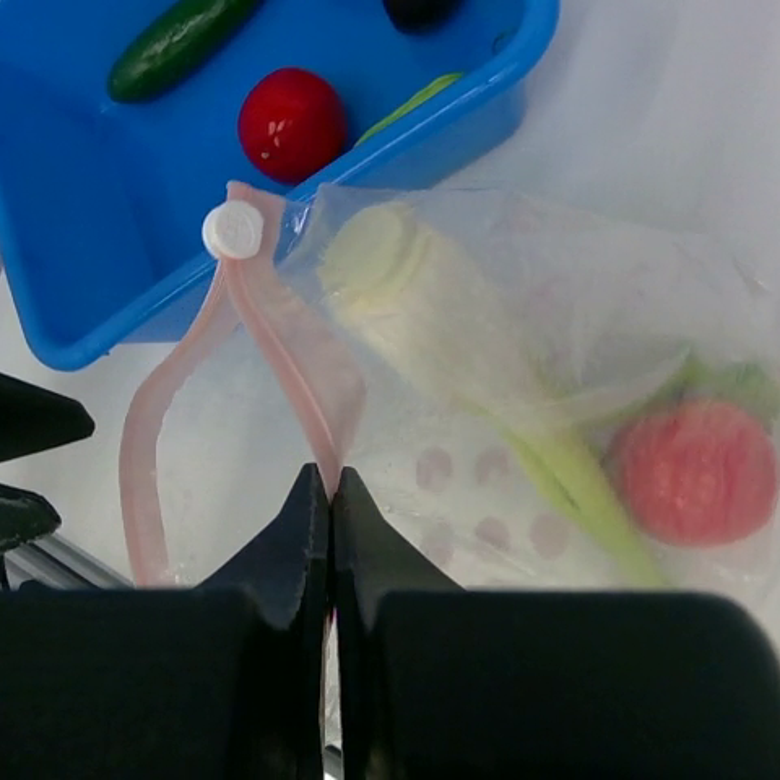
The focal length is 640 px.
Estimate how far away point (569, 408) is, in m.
0.40
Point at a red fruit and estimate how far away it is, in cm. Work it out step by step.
Pixel: (293, 114)
Edge pixels: (248, 154), (336, 93)
Span in the image = √((336 - 248)² + (154 - 93)²) = 107 px
Real span ≈ 7.4 cm
Distance = focal length · real span / span in the image = 640 · 7.4 / 107 = 44.3 cm
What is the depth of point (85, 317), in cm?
47.2
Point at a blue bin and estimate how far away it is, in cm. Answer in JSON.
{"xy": [101, 187], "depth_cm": 55.5}
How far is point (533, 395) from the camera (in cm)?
41.5
